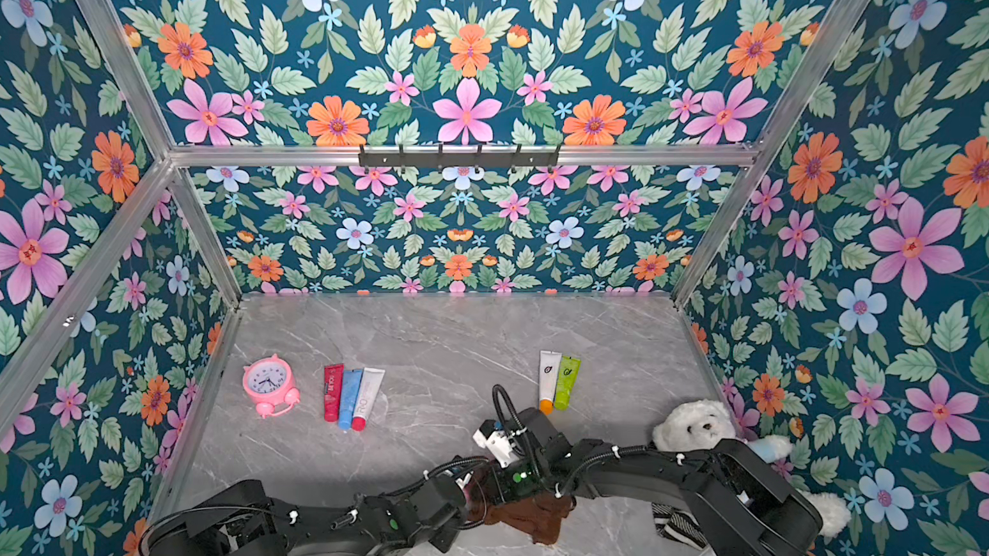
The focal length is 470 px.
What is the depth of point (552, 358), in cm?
109.2
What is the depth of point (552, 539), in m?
0.837
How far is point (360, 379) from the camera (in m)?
1.051
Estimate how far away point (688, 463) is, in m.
0.527
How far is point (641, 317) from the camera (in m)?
1.186
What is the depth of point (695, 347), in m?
1.182
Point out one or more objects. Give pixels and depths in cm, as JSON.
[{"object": "white toothpaste tube red cap", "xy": [373, 378], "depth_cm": 105.4}, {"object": "blue toothpaste tube", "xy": [351, 379], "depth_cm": 104.9}, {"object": "magenta toothpaste tube", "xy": [334, 374], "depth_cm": 105.4}, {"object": "green toothpaste tube", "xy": [570, 366], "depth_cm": 106.9}]
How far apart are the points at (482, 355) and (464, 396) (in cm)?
12.4
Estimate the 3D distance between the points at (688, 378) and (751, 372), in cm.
12.0
